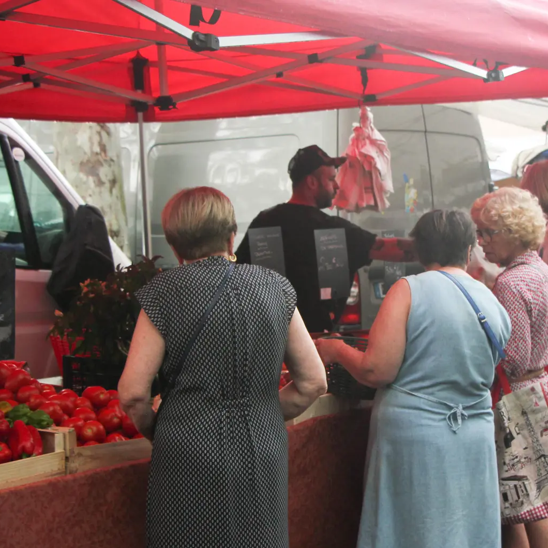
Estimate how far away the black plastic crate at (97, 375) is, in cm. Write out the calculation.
Edges: (63, 367), (122, 372)
Physical size ~ 25.5 cm
Size in the image = sqrt((122 - 63)**2 + (372 - 367)**2) = 59 px
Focal length ~ 910 px
Distance = focal length * physical size / size in the image = 910 * 25.5 / 59 = 393.3 cm
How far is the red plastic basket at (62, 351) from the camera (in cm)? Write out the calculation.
Edges: (49, 334), (62, 374)
Physical size ~ 21.8 cm
Size in the image = sqrt((62 - 49)**2 + (374 - 334)**2) = 42 px
Distance = focal length * physical size / size in the image = 910 * 21.8 / 42 = 472.3 cm
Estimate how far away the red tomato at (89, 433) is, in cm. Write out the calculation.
Edges: (76, 432), (106, 432)
Physical size ~ 10.0 cm
Size in the image = 106 - 76 = 30 px
Distance = focal length * physical size / size in the image = 910 * 10.0 / 30 = 303.3 cm
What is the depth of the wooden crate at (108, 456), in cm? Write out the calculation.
Edges: (65, 461), (151, 446)
Physical size ~ 27.8 cm
Size in the image = sqrt((151 - 65)**2 + (461 - 446)**2) = 87 px
Distance = focal length * physical size / size in the image = 910 * 27.8 / 87 = 290.8 cm
